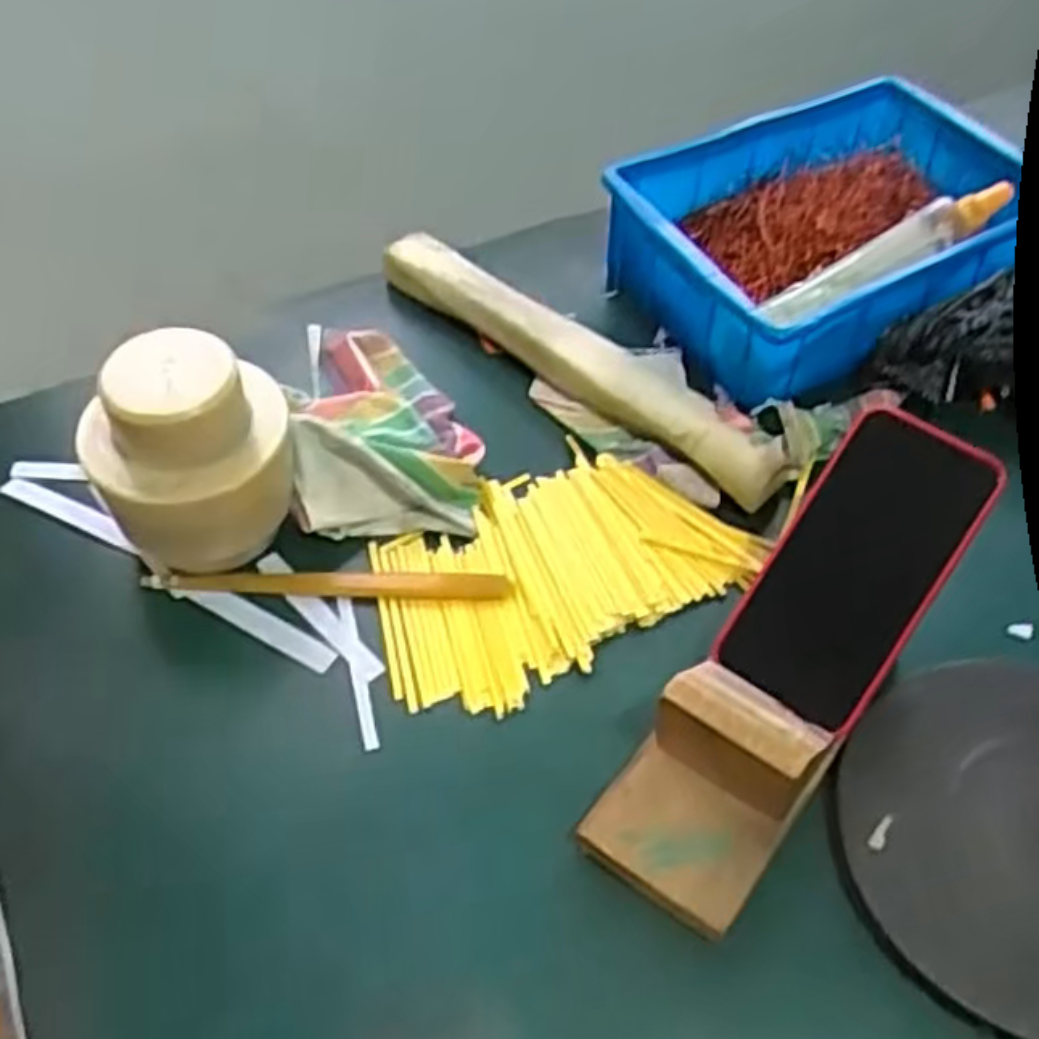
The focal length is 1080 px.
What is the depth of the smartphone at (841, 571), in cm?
55.6
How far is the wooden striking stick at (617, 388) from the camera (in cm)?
73.3
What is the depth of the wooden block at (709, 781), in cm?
51.8
